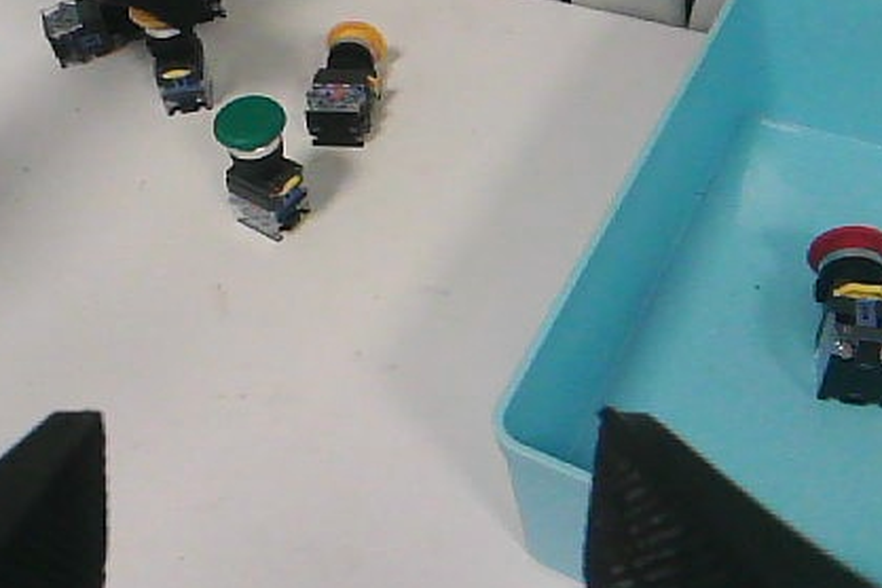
Query: Is the pixel column number of the green button near [252, 121] lower than that of the image's centre column? Return JSON.
Result: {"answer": "yes"}
Query: Suppose the image is cut down the middle and the two halves trade places. Would the part of the box near [849, 96] then sit in the right-hand half? Return JSON.
Result: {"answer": "no"}
